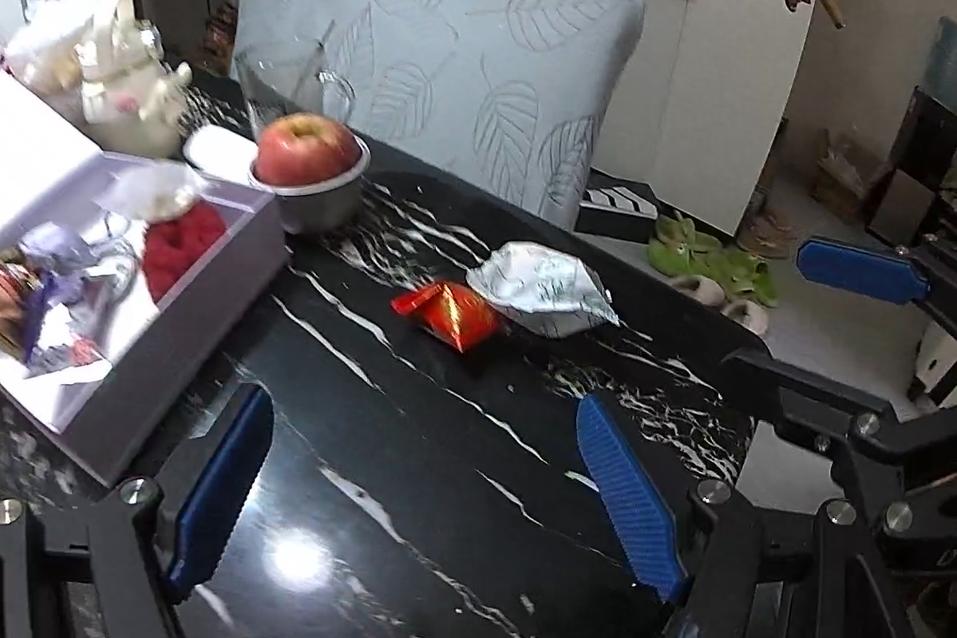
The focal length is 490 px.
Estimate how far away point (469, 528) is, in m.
0.219
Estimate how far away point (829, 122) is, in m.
1.751
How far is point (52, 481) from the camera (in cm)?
21.4
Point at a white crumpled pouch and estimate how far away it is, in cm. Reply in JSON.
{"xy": [543, 287], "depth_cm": 26.8}
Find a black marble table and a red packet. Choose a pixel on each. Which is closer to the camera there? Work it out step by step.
Black marble table: pixel (389, 518), depth ≈ 22.2 cm
Red packet: pixel (450, 315), depth ≈ 28.7 cm
Compare the depths: 22.2 < 28.7
Closer: black marble table
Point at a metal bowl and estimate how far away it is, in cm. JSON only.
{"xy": [326, 208], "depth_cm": 36.1}
